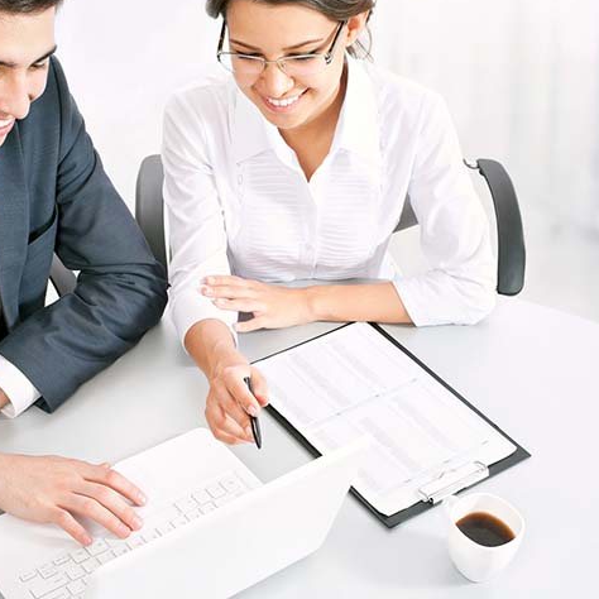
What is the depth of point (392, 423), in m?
1.389
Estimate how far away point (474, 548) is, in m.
1.218
